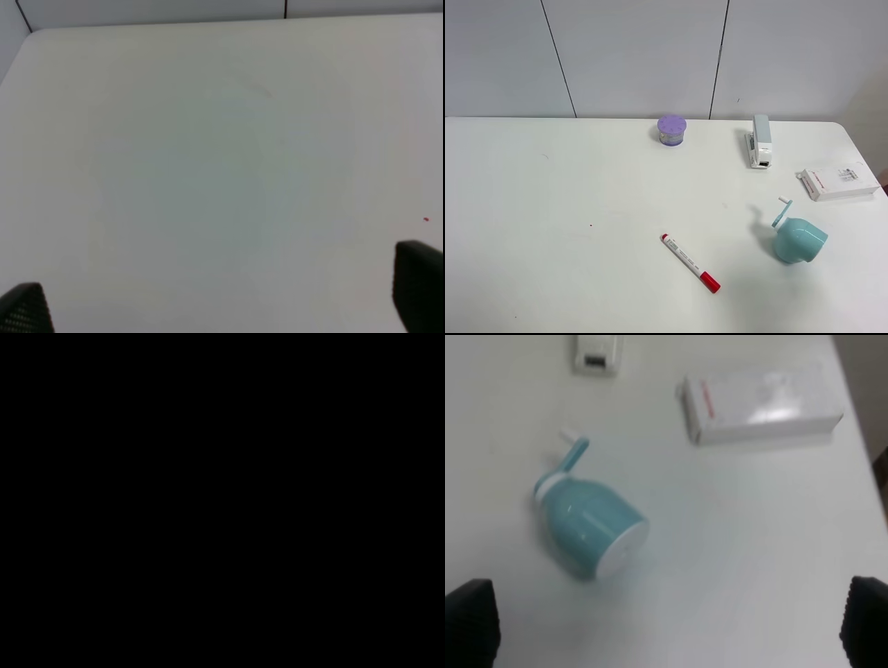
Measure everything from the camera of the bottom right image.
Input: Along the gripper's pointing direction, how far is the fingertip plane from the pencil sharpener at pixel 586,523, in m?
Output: The pencil sharpener at pixel 586,523: 0.171 m.
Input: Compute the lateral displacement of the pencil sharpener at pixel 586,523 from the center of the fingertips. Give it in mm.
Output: Maybe 55 mm to the left.
